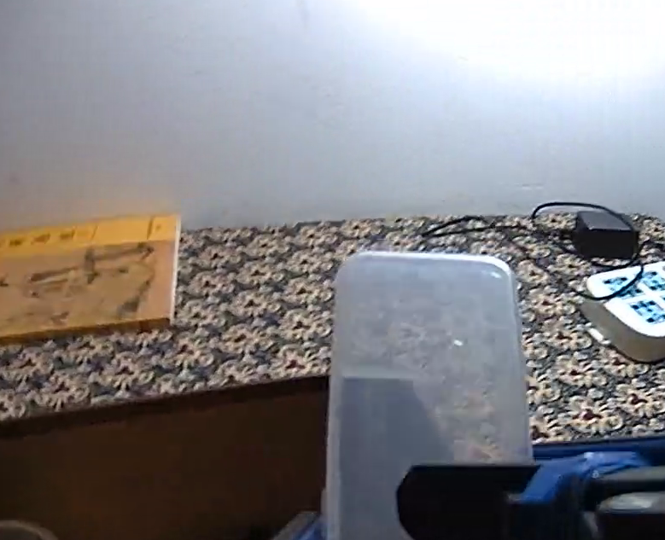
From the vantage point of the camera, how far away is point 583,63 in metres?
0.633

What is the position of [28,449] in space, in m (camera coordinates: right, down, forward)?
(-0.148, 0.078, 0.270)

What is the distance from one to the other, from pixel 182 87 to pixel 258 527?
42.4 centimetres

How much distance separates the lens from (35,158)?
0.592 metres

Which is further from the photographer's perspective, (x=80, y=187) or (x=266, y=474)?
(x=80, y=187)

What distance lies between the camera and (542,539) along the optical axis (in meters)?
0.092

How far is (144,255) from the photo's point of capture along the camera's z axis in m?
0.583

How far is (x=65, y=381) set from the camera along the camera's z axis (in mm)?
450

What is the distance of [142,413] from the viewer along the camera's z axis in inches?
11.05

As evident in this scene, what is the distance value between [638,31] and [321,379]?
1.857 ft

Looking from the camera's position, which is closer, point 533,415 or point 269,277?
point 533,415

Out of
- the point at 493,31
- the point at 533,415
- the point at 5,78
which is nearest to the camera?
the point at 533,415

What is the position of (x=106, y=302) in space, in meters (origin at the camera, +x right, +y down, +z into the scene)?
(-0.194, 0.022, 0.520)

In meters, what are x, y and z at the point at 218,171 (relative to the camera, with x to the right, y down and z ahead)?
(-0.118, -0.102, 0.640)

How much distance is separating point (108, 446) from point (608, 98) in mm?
627

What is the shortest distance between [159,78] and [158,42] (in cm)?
3.7

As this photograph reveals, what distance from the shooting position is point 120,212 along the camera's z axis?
2.106 feet

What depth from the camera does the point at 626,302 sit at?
1.646ft

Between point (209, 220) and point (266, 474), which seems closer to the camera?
point (266, 474)

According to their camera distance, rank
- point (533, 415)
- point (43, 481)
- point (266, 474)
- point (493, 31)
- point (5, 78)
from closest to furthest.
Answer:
1. point (43, 481)
2. point (266, 474)
3. point (533, 415)
4. point (5, 78)
5. point (493, 31)

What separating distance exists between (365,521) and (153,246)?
50.5 centimetres

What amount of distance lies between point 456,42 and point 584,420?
393 millimetres

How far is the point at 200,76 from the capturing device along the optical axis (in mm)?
588
